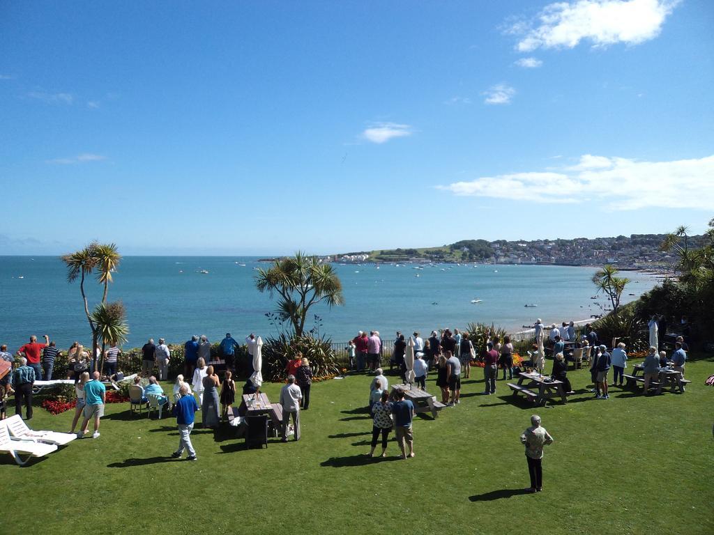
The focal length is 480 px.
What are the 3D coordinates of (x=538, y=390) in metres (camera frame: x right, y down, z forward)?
(4.95, 3.35, 13.00)

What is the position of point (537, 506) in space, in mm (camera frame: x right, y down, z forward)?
(2713, 3591, 7156)

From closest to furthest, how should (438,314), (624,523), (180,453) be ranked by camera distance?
(624,523), (180,453), (438,314)

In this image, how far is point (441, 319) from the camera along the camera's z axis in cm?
5912

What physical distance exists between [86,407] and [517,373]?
42.7ft

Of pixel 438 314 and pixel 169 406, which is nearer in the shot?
pixel 169 406

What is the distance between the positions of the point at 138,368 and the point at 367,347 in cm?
806

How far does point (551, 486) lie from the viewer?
7.83 metres

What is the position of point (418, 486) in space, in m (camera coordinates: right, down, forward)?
(1.03, 3.64, 7.93)

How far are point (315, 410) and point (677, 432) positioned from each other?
8.30m

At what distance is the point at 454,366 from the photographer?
495 inches

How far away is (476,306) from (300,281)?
59.1 m

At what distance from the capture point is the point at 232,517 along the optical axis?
6949 millimetres

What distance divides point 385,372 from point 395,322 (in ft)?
127

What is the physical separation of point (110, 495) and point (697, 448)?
10.7 m

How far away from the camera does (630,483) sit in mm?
7871

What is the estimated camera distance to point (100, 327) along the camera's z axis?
15312mm

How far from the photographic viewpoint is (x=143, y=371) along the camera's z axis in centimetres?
1619

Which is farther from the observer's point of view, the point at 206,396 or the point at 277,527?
the point at 206,396

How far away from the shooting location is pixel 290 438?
10.4m

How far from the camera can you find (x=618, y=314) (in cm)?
2177

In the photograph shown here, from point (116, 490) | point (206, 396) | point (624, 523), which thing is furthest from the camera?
point (206, 396)

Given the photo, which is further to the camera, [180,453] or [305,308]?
[305,308]
